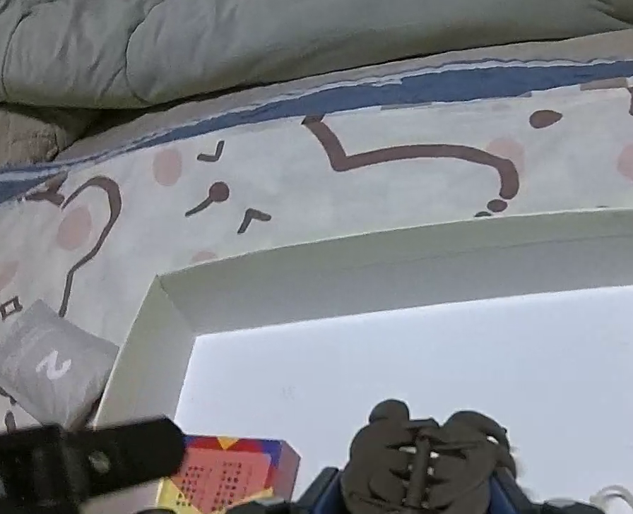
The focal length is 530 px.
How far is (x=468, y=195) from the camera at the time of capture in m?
0.323

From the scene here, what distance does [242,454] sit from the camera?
218 millimetres

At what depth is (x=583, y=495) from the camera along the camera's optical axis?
17.1 centimetres

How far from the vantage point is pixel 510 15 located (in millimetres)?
488

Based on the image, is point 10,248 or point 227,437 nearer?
point 227,437

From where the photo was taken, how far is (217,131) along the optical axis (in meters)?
0.429

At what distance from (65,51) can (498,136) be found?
546mm

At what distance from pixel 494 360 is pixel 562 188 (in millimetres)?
137

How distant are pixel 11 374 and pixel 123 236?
138mm

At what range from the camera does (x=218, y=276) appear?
278 mm

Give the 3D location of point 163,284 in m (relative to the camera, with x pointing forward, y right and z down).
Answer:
(0.285, -0.086, 0.013)

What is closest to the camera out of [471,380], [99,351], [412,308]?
[471,380]

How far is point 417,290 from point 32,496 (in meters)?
0.209

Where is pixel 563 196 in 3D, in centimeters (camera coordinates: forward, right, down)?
(29.8, 14.9, -4.1)

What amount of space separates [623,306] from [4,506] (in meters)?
0.261

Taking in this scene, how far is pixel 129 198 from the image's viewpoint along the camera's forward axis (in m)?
0.425

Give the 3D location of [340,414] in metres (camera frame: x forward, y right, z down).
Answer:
(0.237, 0.010, 0.073)

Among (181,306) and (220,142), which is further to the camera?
(220,142)

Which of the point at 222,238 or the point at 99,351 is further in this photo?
the point at 222,238

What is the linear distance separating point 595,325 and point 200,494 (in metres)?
0.200

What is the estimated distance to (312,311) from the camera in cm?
28.1

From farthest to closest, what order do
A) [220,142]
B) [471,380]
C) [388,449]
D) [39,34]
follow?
1. [39,34]
2. [220,142]
3. [471,380]
4. [388,449]

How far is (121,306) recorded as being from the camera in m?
0.353
